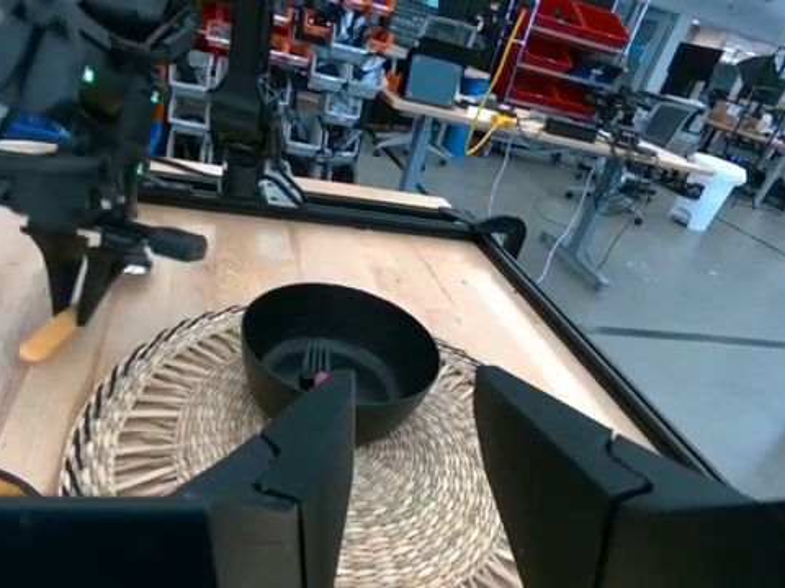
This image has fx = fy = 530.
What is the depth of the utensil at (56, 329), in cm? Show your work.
Physical span ≈ 5.3 cm
Edge pixels: (25, 361), (75, 311)
Span in the image = √((75 − 25)² + (361 − 311)²) = 71 px
Depth = focal length × physical span ÷ span in the image = 530 × 5.3 ÷ 71 = 39.6 cm
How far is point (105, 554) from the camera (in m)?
0.035
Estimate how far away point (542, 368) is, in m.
0.562
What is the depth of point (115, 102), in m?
0.375
